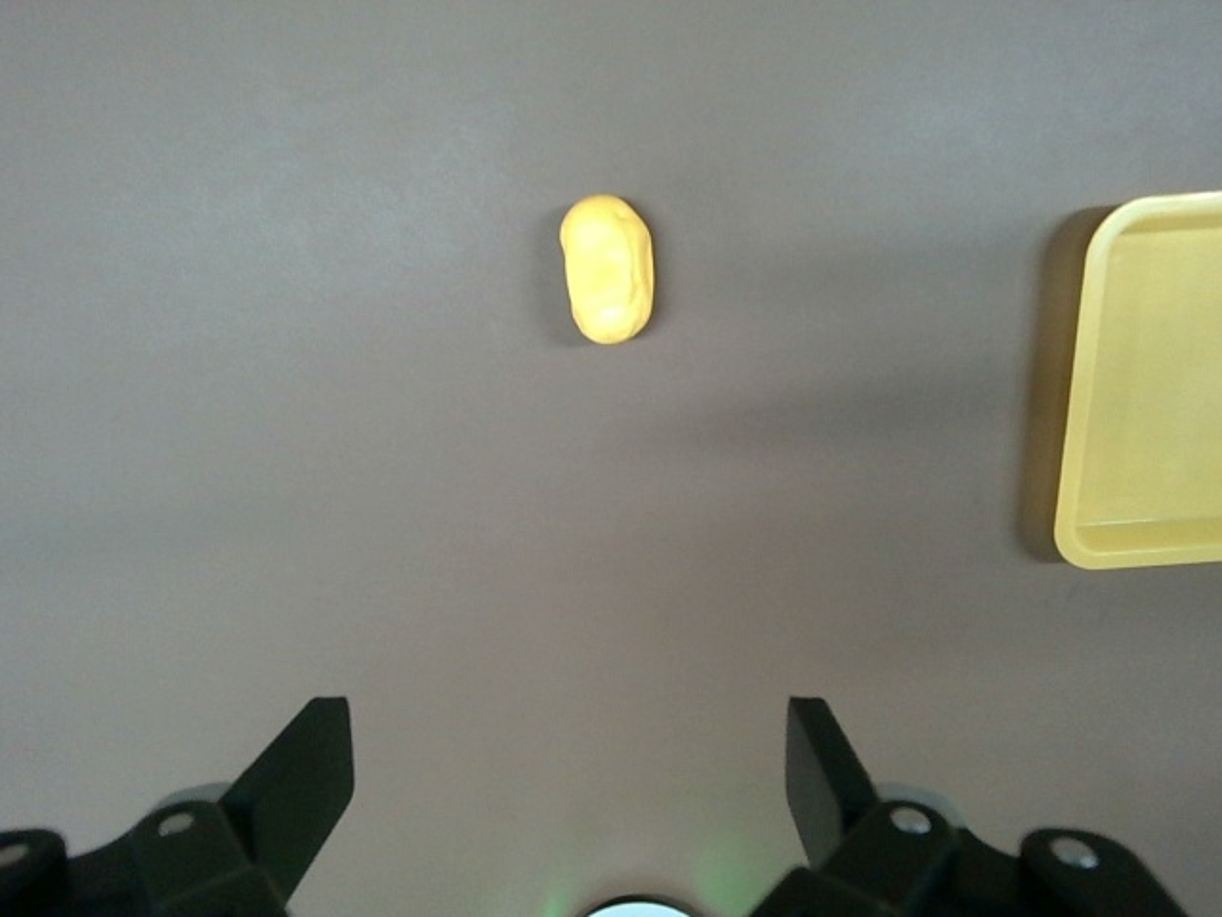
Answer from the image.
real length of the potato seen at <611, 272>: 3.5 inches
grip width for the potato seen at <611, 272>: 2.2 inches
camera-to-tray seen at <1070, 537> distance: 21.2 inches
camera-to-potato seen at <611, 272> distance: 17.8 inches
